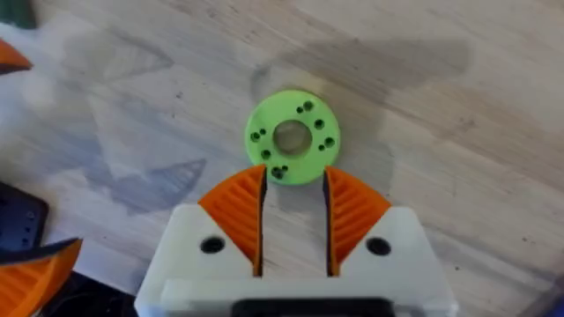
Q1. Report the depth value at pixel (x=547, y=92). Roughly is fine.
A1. 29 centimeters

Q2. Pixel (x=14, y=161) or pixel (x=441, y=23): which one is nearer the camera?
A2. pixel (x=441, y=23)

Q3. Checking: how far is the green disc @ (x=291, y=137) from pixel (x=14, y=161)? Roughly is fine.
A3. 30 centimeters

